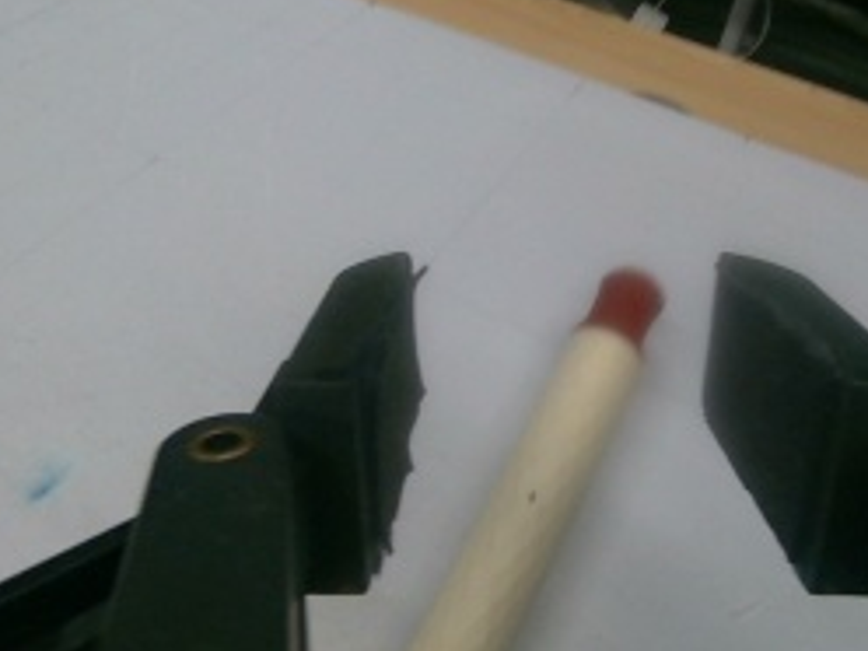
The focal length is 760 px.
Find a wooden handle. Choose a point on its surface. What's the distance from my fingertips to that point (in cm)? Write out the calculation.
Where the fingertips would meet: pixel (563, 338), depth: about 11.2 cm
Wooden handle: pixel (533, 488), depth: about 19.4 cm
Ahead = object depth - fingertip depth = 19.4 - 11.2 = 8.2 cm
Right of the fingertips: about -0.1 cm
Down from the fingertips: about 4.3 cm
Distance = sqrt(ahead^2 + right^2 + down^2) = sqrt(8.2^2 + (-0.1)^2 + 4.3^2) = 9.3 cm
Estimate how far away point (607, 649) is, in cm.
19.1
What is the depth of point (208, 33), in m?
0.357
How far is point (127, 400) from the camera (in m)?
0.225
